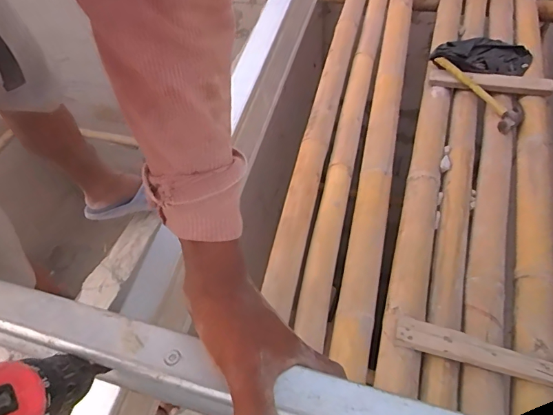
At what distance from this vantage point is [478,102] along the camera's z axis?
3.517 feet

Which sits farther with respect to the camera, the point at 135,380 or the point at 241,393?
the point at 135,380

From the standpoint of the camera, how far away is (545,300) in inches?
30.04

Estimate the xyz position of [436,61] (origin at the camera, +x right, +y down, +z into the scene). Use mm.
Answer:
(435, -395, 1111)

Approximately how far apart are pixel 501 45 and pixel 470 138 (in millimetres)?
329

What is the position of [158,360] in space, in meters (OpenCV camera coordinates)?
(-0.081, 0.105, 0.284)

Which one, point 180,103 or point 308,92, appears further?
point 308,92

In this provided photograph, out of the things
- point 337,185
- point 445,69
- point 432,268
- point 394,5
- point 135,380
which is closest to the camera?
point 135,380

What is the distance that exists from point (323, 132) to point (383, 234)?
0.314m

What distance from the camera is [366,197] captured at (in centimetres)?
94.2

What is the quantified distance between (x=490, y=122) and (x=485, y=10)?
0.563 meters

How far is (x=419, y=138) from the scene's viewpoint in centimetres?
101.5

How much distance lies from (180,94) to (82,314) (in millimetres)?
183

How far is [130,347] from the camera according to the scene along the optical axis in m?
0.293

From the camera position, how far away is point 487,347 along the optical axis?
2.288 feet

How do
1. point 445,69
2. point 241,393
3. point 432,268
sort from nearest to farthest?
point 241,393, point 432,268, point 445,69

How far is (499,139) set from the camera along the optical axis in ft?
3.288

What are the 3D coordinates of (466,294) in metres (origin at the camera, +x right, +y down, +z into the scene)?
(0.371, 0.169, 0.795)

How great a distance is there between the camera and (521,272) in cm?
80.0

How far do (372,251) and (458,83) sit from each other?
0.546 meters

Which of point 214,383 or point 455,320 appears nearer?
point 214,383

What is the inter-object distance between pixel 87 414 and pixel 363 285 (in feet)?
1.950

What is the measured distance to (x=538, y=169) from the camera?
948 mm
